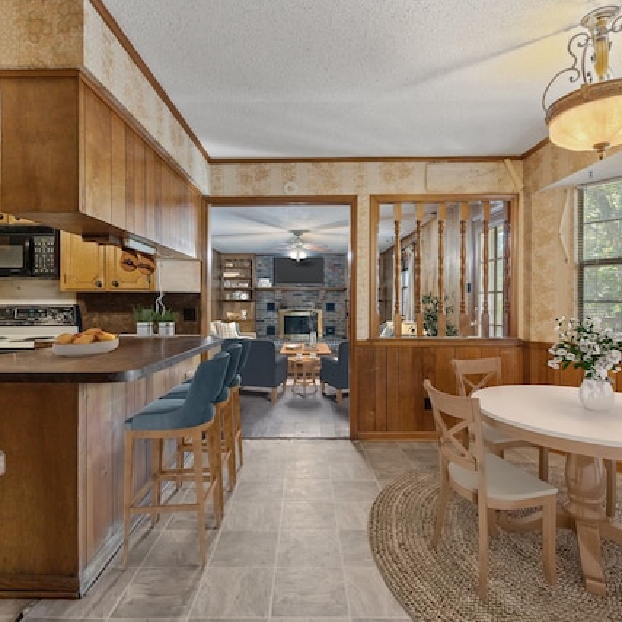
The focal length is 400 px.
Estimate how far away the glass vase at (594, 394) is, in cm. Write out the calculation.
Opposite edges: (579, 394), (615, 394)
Actual size ≈ 17.4 cm
Size in the image = 615 − 579 = 36 px
Depth = focal length × actual size / size in the image = 400 × 17.4 / 36 = 193.3 cm
